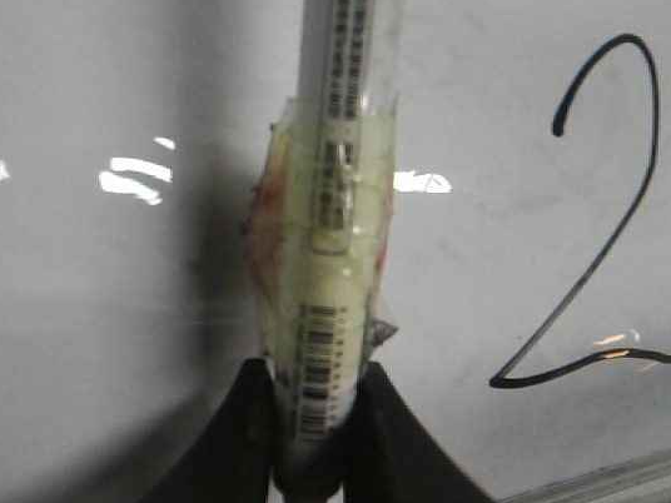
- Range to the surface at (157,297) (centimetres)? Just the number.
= 11.4
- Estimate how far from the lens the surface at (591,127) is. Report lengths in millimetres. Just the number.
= 165
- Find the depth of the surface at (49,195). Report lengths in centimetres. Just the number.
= 10.1
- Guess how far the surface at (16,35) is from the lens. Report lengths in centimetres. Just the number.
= 9.4
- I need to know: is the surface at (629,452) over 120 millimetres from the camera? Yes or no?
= Yes.
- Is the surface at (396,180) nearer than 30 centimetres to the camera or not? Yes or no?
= Yes.
